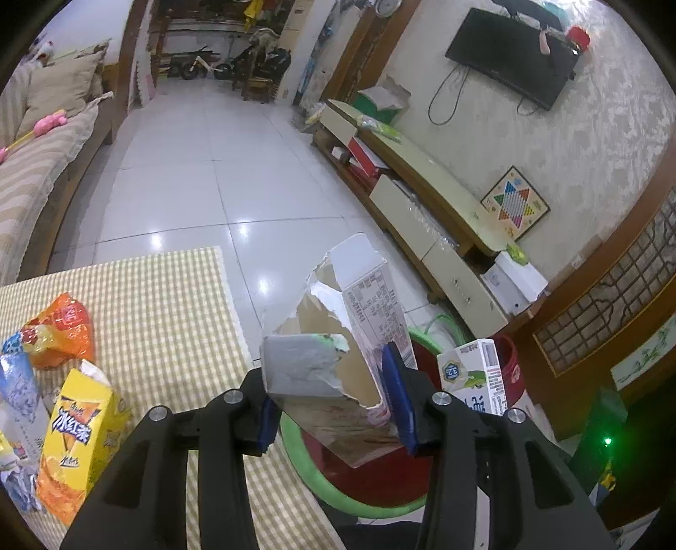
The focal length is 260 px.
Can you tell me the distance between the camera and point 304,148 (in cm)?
173.9

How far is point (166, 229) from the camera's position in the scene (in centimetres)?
85.8

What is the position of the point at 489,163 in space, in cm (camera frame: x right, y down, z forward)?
(81.5, -65.6, 111.3)

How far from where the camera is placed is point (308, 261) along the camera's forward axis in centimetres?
103.9

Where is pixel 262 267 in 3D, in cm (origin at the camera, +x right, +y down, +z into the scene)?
(-28.0, -6.7, 93.3)

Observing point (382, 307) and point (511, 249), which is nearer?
point (382, 307)

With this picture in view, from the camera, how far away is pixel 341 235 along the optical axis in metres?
1.224

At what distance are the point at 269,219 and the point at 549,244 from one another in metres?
1.339

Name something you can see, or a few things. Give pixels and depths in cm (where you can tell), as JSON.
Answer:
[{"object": "yellow drink box", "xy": [76, 440]}, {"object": "orange wrapper", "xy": [59, 330]}, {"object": "torn pink carton", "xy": [338, 339]}, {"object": "blue wrapper", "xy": [17, 394]}, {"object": "checked table", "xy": [161, 305], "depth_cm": 25.8}, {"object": "milk carton", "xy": [473, 377], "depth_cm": 20.1}]

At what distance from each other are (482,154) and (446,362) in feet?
4.508

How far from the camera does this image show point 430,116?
132.0 cm

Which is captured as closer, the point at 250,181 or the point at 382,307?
the point at 382,307

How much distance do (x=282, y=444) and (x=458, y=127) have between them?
1.639 m

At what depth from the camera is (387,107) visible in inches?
56.58

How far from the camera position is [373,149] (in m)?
1.301

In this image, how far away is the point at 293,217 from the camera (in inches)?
46.46

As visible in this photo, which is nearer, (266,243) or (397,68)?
(266,243)

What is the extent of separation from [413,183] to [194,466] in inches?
49.49
